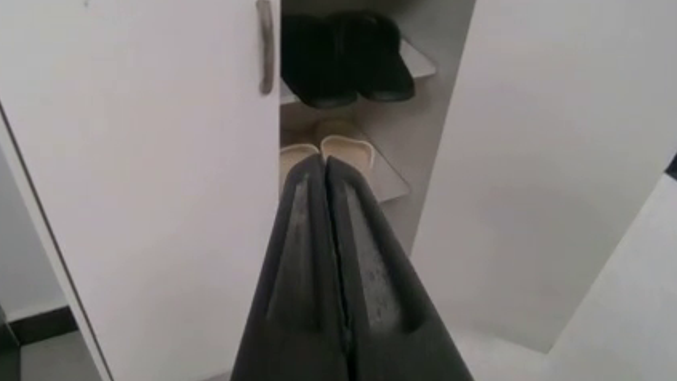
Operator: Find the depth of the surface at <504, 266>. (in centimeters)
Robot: Its depth is about 79.8 centimeters.
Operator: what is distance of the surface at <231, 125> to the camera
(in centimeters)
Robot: I'd estimate 50.1 centimeters.
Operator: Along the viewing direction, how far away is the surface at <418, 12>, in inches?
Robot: Its depth is about 26.2 inches.
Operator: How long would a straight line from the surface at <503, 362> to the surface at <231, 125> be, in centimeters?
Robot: Looks like 69.8 centimeters.
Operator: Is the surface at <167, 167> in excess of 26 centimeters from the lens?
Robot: Yes.
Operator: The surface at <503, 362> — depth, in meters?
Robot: That's 0.949 meters.
